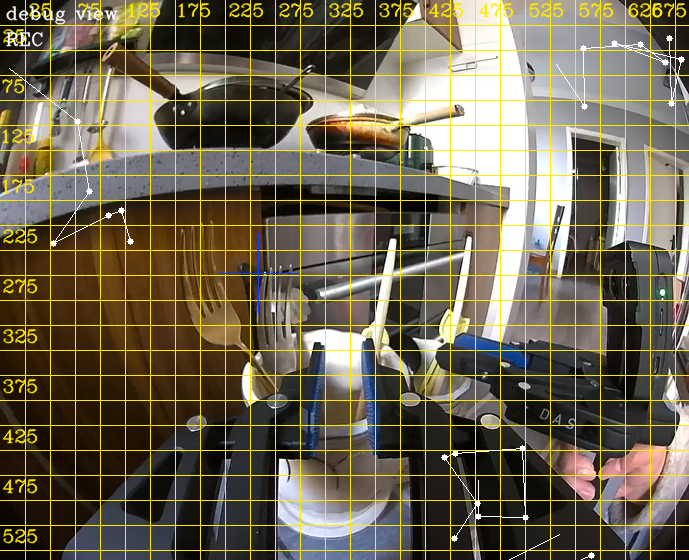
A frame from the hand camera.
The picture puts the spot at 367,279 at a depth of 41.9 centimeters.
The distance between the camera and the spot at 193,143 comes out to 41.1 centimeters.
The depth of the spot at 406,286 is 57.4 centimeters.
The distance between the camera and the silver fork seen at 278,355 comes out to 14.5 centimeters.
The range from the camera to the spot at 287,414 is 7.7 centimeters.
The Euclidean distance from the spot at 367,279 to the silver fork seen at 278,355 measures 28.8 centimeters.
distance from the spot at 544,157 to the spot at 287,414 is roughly 390.7 centimeters
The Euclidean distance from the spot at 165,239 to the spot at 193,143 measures 30.7 centimeters.
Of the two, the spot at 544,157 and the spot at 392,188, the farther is the spot at 544,157.
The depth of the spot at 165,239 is 24.0 centimeters.
